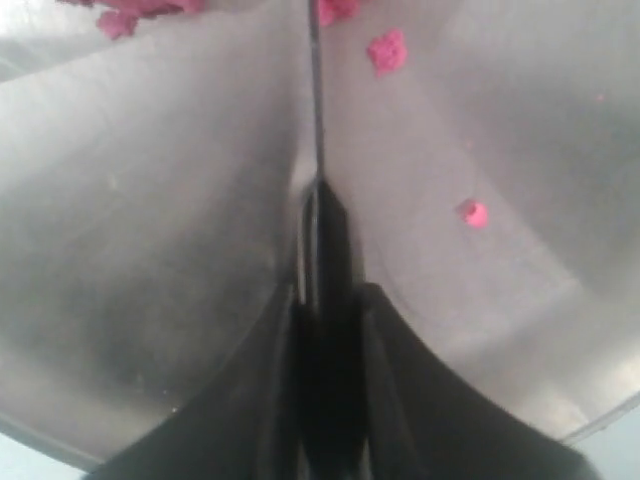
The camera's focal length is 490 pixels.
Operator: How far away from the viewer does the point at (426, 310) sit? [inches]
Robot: About 5.5 in
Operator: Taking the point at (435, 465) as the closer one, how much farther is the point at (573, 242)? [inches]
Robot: About 3.2 in
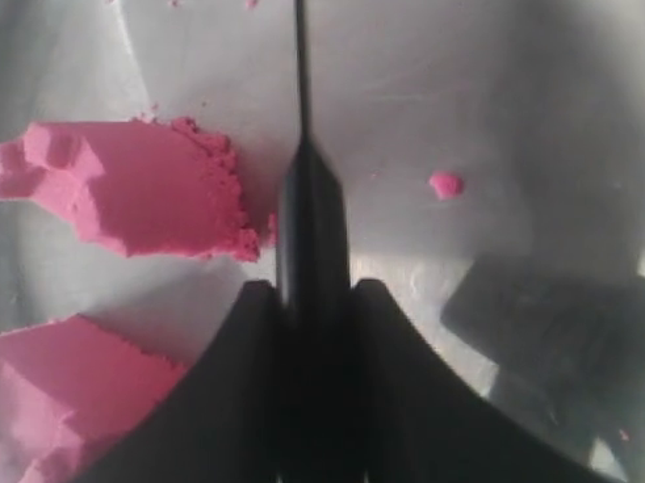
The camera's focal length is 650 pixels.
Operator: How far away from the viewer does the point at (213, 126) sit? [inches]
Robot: About 7.9 in
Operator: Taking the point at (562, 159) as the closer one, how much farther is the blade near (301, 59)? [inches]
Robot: About 1.7 in
